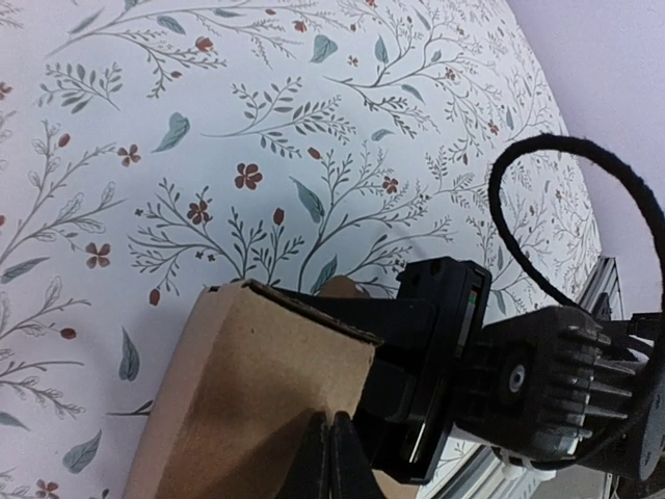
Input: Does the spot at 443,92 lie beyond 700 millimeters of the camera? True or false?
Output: false
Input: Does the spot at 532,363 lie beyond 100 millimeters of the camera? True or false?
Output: false
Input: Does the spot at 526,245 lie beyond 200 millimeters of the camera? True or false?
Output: true
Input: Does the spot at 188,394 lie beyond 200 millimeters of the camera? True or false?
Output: false
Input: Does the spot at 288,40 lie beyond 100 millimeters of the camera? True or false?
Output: true
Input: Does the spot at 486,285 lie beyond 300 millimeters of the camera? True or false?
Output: false
